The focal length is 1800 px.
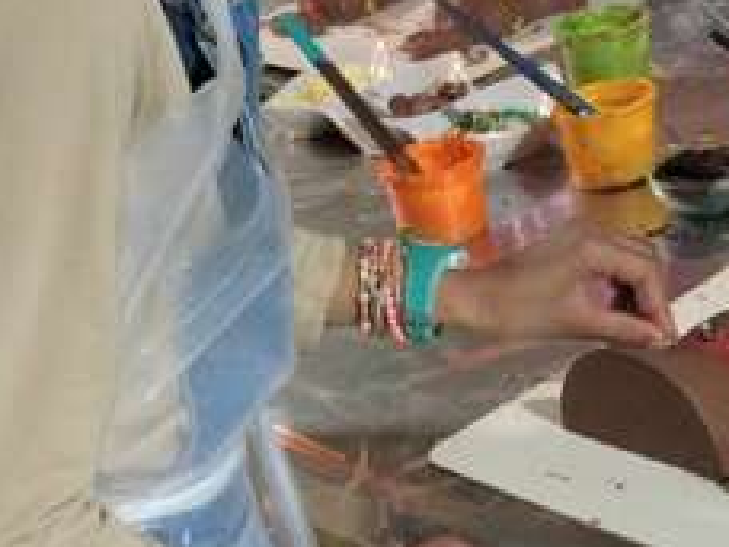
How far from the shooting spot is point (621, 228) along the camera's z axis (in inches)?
60.7

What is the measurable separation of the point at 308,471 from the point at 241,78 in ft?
1.35

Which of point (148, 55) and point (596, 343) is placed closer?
point (148, 55)

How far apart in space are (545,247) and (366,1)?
40.0 inches

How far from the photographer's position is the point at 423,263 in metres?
1.29

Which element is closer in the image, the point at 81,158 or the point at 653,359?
the point at 81,158

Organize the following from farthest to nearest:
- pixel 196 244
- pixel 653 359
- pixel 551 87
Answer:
pixel 551 87 → pixel 653 359 → pixel 196 244

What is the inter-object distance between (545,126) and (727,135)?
0.58ft

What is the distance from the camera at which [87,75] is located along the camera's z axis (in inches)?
31.4

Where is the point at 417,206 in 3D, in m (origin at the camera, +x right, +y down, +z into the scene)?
(0.05, -0.06, 1.58)

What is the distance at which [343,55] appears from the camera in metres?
2.11

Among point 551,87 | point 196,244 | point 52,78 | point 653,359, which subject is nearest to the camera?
point 52,78

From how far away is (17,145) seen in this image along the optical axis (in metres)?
0.78

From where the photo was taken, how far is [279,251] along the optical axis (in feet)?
3.32

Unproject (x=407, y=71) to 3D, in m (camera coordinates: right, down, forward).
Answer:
(0.05, -0.22, 1.99)

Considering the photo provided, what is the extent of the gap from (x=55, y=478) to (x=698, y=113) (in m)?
1.08

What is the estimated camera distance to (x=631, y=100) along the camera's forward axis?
1590 millimetres

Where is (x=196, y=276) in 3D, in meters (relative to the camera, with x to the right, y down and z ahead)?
(-0.09, 0.00, 0.96)

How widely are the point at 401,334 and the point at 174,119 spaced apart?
472mm

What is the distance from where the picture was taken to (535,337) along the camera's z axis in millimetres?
1281

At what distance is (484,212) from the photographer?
160 centimetres

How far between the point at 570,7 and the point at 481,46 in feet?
0.42
